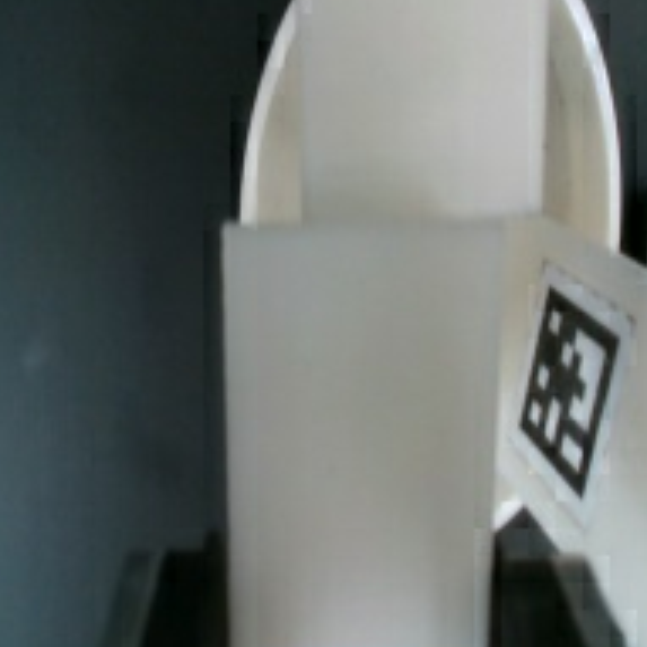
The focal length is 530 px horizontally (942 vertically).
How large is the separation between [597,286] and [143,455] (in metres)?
0.136

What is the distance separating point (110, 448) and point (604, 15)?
17.4cm

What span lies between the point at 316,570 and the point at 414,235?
0.084ft

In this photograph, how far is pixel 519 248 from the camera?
13.2 cm

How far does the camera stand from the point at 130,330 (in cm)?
17.1

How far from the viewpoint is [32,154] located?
161 millimetres

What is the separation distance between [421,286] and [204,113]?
0.370ft

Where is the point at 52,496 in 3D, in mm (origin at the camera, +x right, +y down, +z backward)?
(-89, 32, -177)

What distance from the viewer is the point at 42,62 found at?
158 millimetres

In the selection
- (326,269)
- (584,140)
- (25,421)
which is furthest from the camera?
(25,421)

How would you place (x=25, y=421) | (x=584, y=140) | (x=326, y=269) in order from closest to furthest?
1. (x=326, y=269)
2. (x=584, y=140)
3. (x=25, y=421)

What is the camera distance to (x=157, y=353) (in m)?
0.172

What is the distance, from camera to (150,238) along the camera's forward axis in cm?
16.7

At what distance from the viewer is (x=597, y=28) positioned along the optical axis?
0.165 metres

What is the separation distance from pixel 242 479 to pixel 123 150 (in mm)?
115

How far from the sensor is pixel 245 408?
0.218 feet

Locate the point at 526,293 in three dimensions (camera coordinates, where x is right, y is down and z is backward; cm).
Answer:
(4.9, -0.4, -12.9)

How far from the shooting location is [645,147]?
17.1 centimetres

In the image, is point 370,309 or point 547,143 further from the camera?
point 547,143

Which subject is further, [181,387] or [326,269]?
[181,387]

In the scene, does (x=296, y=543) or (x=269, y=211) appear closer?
(x=296, y=543)

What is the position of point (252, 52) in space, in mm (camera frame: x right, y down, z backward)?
(-21, -46, -160)

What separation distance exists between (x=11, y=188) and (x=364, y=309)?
14.1 centimetres
